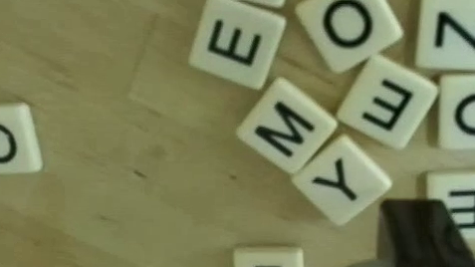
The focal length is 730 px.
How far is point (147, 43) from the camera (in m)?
0.18
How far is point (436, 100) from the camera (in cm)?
17.6
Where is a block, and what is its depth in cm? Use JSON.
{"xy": [349, 20], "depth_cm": 16.6}
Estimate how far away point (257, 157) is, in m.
0.19
